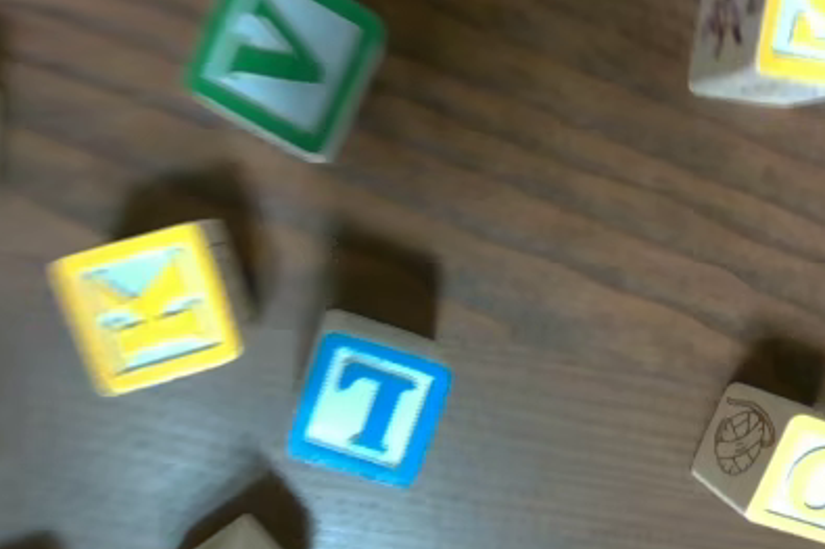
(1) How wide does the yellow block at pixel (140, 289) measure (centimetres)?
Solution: Probably around 3.2 cm.
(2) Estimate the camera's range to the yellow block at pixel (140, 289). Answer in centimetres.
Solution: Around 13.9 cm.
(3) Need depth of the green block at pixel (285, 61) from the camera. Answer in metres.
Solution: Maybe 0.132 m.
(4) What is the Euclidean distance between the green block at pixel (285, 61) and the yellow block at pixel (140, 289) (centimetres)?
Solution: It's about 5.4 cm.
